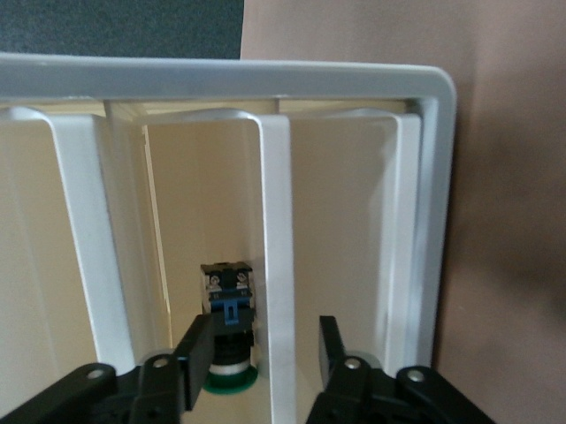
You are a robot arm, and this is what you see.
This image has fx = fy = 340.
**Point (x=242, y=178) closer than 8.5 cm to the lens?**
no

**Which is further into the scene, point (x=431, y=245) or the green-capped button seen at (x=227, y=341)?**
the green-capped button seen at (x=227, y=341)

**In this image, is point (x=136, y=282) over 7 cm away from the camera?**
yes

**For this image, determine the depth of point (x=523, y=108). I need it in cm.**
13.5 cm

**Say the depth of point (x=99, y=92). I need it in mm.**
103 mm

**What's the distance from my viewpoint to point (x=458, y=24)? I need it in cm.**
16.1 cm

